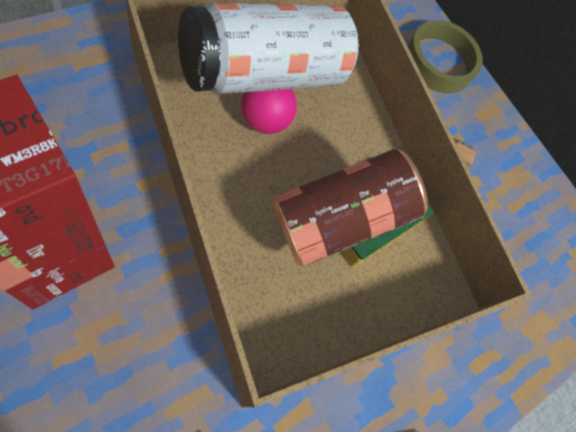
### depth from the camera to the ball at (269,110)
approx. 0.455 m

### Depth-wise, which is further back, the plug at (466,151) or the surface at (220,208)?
the plug at (466,151)

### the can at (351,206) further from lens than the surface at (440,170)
no

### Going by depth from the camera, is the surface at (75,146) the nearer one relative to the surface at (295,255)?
no

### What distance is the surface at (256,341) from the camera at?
approx. 0.422 m

